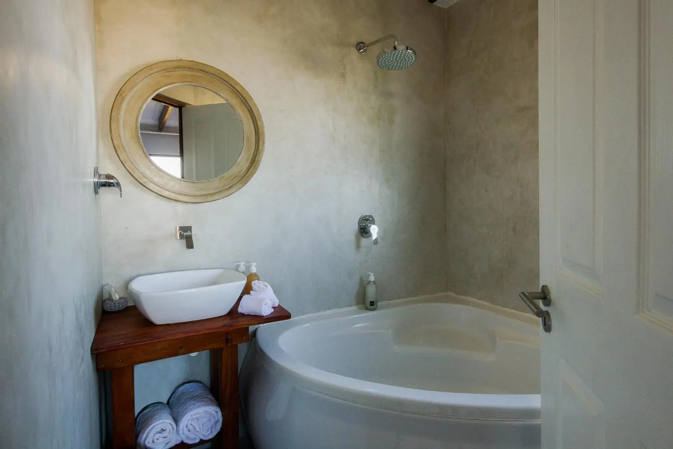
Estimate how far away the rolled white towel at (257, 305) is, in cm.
158.7
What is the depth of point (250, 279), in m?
1.857
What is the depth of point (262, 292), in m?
1.683
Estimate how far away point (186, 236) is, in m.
1.776
